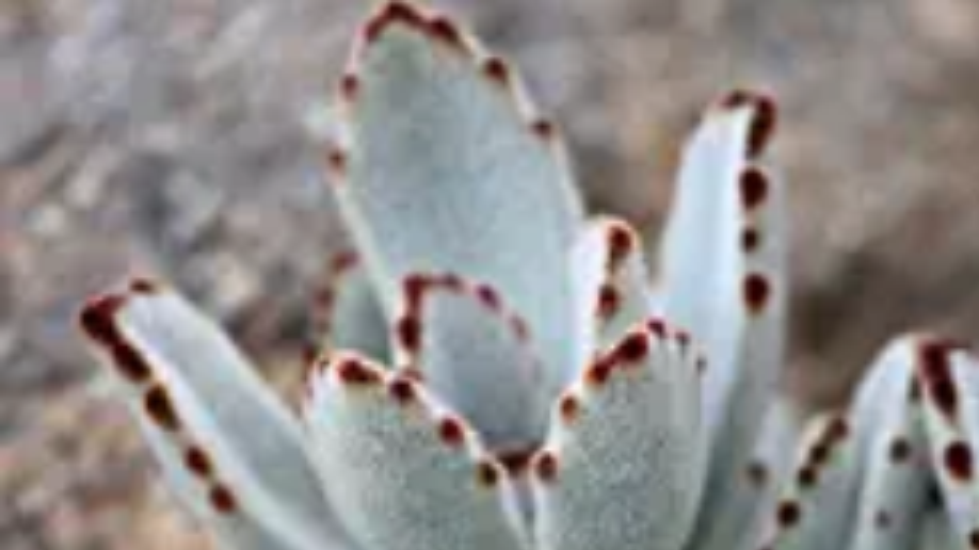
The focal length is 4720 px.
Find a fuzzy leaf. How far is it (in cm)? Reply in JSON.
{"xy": [731, 270], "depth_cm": 56.2}
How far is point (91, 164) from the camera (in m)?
0.692
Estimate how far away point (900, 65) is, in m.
0.737
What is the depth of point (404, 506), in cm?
54.0
